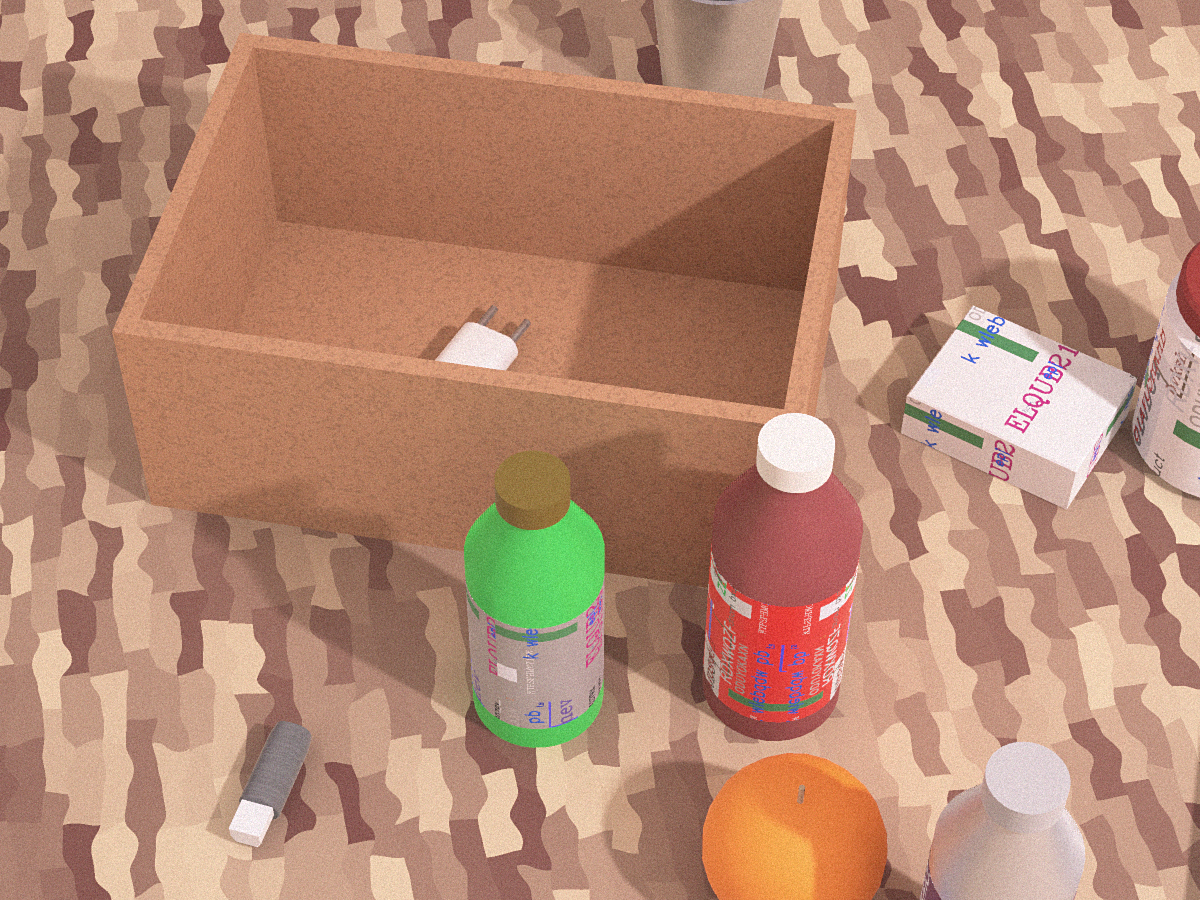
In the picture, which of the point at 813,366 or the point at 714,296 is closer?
the point at 813,366

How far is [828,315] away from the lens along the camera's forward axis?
1135mm

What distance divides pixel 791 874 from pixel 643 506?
0.196 meters

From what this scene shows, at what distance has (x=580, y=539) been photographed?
3.118 feet

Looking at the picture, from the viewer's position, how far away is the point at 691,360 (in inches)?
46.04

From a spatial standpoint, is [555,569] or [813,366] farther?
[813,366]

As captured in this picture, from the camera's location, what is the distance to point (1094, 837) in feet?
3.285

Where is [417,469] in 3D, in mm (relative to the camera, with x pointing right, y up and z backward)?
(-81, -9, -1056)

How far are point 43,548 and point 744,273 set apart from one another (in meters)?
0.371

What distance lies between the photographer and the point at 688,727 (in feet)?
3.398

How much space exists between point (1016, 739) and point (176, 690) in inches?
14.54

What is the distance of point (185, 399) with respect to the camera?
1.048 m

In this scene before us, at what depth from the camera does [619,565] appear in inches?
42.65

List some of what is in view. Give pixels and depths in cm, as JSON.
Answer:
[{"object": "bottle", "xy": [535, 606], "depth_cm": 94.9}, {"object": "box", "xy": [1018, 406], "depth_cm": 111.6}]

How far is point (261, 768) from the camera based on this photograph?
3.293ft

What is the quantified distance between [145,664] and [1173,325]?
484mm

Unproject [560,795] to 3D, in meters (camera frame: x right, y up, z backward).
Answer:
(-0.017, -0.148, -1.013)

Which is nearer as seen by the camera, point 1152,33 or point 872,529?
point 872,529
